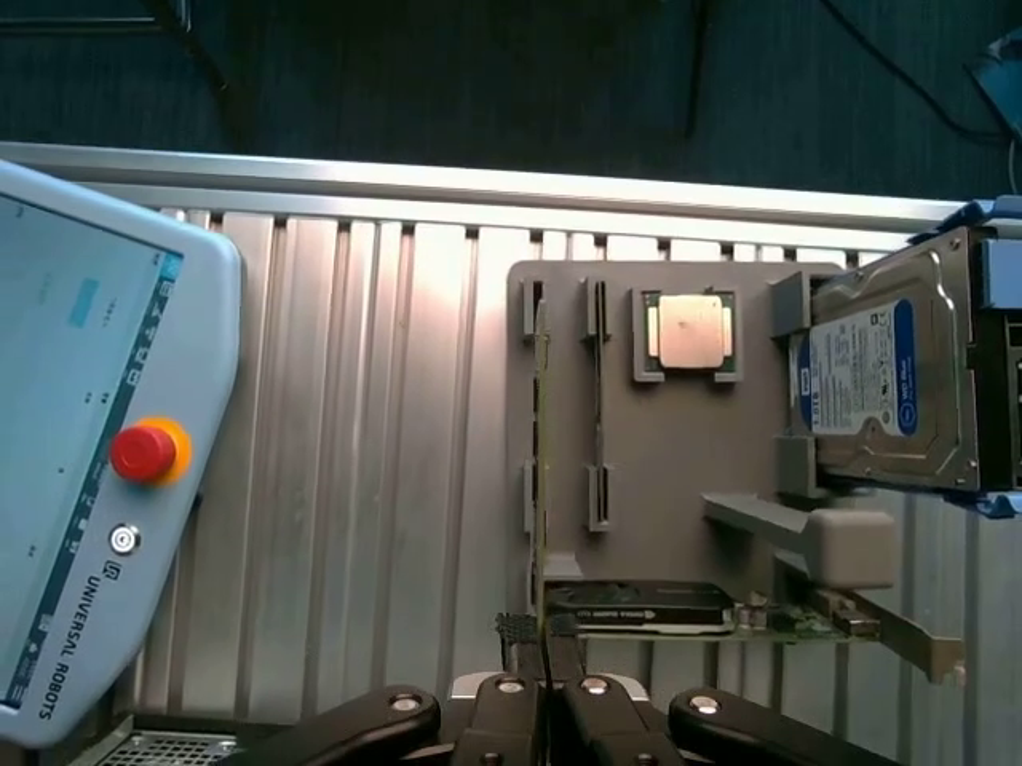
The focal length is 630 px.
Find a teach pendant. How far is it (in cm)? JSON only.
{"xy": [98, 461], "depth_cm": 34.3}
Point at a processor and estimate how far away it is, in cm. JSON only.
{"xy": [692, 332], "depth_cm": 36.5}
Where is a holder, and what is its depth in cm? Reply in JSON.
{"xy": [669, 479], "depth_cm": 37.3}
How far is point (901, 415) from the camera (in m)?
0.269
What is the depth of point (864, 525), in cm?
23.6
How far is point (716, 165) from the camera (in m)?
1.277
